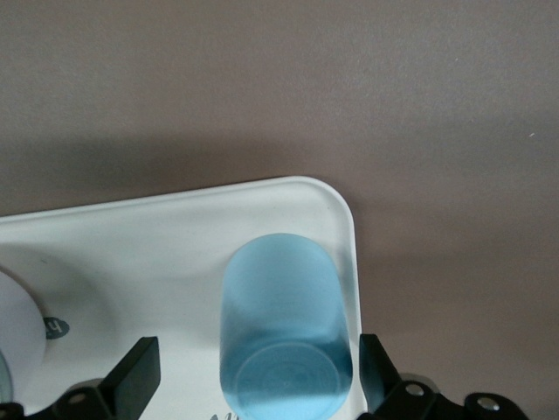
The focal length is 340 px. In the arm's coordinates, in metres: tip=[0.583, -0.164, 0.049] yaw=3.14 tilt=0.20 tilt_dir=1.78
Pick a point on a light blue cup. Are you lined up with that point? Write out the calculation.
Light blue cup: at (284, 319)
Spot straight below the gripper: (260, 342)
Error right in the picture ≈ 0.010 m
Error up in the picture ≈ 0.026 m
Picture right, in the arm's axes = (cos(yaw), sin(yaw)) = (cos(3.14), sin(3.14)) = (-1.000, 0.002)
Picture up, in the arm's axes = (-sin(yaw), cos(yaw)) = (-0.002, -1.000)
Move = error right · picture right + error up · picture up = 0.010 · (-1.000, 0.002) + 0.026 · (-0.002, -1.000) = (-0.010, -0.026) m
Goal = tip + move = (0.583, -0.164) + (-0.010, -0.026) = (0.573, -0.190) m
Length of the move = √((-0.010)² + (-0.026)²) = 0.028 m
Lined up (within 0.02 m)? 0.028 ≥ 0.02, so no
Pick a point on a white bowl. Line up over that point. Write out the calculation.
White bowl: at (17, 325)
Spot straight below the gripper: (260, 342)
Error right in the picture ≈ -0.135 m
Error up in the picture ≈ -0.002 m
Picture right, in the arm's axes = (cos(yaw), sin(yaw)) = (cos(3.14), sin(3.14)) = (-1.000, 0.002)
Picture up, in the arm's axes = (-sin(yaw), cos(yaw)) = (-0.002, -1.000)
Move = error right · picture right + error up · picture up = -0.135 · (-1.000, 0.002) + (-0.002) · (-0.002, -1.000) = (0.135, 0.002) m
Goal = tip + move = (0.583, -0.164) + (0.135, 0.002) = (0.718, -0.162) m
Length of the move = √(0.135² + 0.002²) = 0.135 m
Lined up to begin with (within 0.02 m)? 0.135 ≥ 0.02, so no
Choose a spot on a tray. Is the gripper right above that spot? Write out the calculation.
Tray: at (131, 254)
Spot straight below the gripper: (260, 342)
Error right in the picture ≈ -0.080 m
Error up in the picture ≈ 0.026 m
Picture right, in the arm's axes = (cos(yaw), sin(yaw)) = (cos(3.14), sin(3.14)) = (-1.000, 0.002)
Picture up, in the arm's axes = (-sin(yaw), cos(yaw)) = (-0.002, -1.000)
Move = error right · picture right + error up · picture up = -0.080 · (-1.000, 0.002) + 0.026 · (-0.002, -1.000) = (0.080, -0.026) m
Goal = tip + move = (0.583, -0.164) + (0.080, -0.026) = (0.663, -0.190) m
Length of the move = √(0.080² + (-0.026)²) = 0.084 m
Lined up (within 0.02 m)? 0.084 ≥ 0.02, so no
